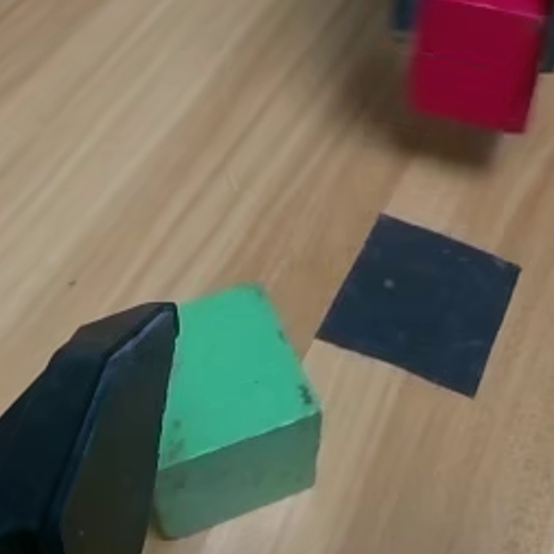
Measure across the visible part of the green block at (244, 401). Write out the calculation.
True span ≈ 5.6 cm
Edges: (232, 517), (256, 286)
Apparent span = √((256 - 232)² + (517 - 286)²) = 232 px
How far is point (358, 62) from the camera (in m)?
0.331
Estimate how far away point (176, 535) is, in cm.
20.8
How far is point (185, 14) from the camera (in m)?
0.341
